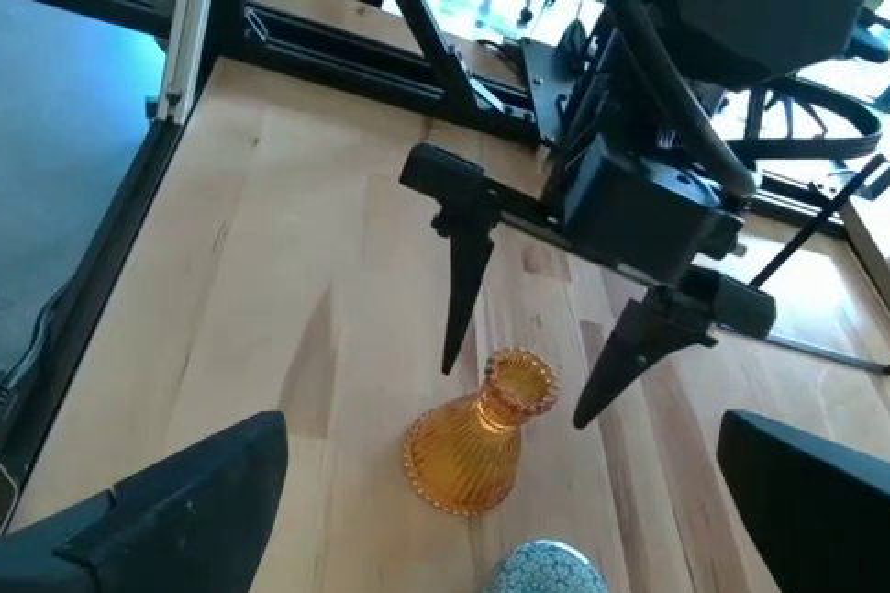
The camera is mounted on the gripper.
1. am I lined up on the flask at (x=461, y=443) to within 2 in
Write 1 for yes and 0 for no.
0
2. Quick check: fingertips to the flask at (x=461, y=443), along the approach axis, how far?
187 mm.
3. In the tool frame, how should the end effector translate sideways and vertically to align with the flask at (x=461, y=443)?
9 mm left; 115 mm down.
